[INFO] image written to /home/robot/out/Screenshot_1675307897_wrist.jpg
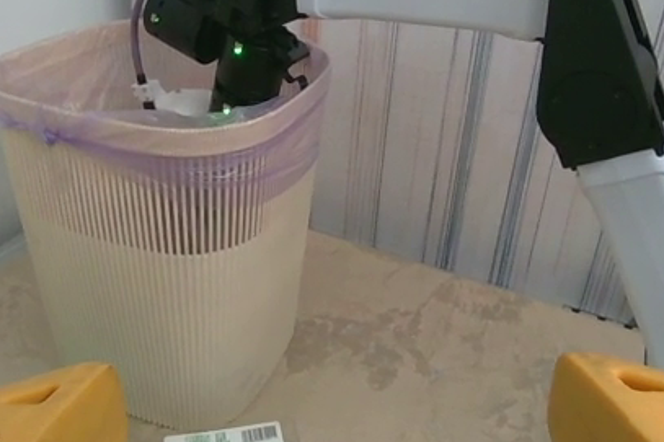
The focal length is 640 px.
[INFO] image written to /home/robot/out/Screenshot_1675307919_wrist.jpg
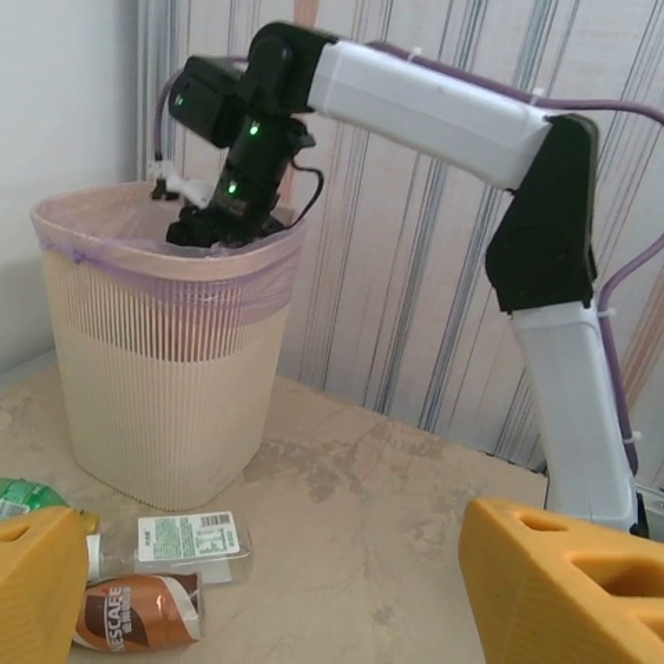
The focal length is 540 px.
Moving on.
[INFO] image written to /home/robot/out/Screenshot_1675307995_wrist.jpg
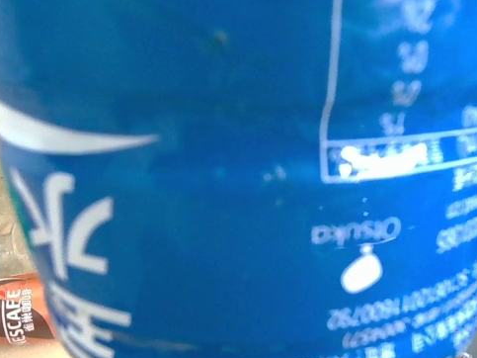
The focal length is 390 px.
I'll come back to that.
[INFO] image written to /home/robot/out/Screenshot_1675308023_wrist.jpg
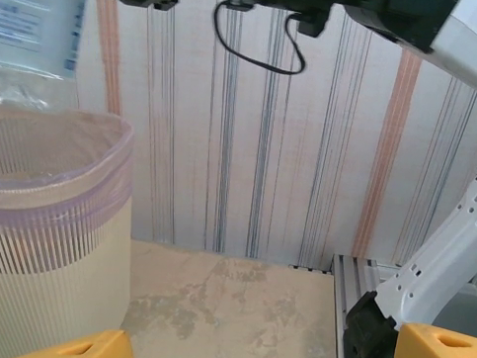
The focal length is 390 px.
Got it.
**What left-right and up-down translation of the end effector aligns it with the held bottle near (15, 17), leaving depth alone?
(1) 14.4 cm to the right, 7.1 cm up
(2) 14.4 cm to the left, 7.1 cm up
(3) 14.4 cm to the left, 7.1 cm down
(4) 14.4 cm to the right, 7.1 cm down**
2

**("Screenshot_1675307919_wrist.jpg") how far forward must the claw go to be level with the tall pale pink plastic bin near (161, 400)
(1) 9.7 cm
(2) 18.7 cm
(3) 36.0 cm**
3

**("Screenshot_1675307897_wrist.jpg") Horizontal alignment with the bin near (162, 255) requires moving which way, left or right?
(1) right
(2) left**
2

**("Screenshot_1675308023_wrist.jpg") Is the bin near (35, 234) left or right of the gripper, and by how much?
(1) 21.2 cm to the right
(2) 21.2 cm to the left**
2

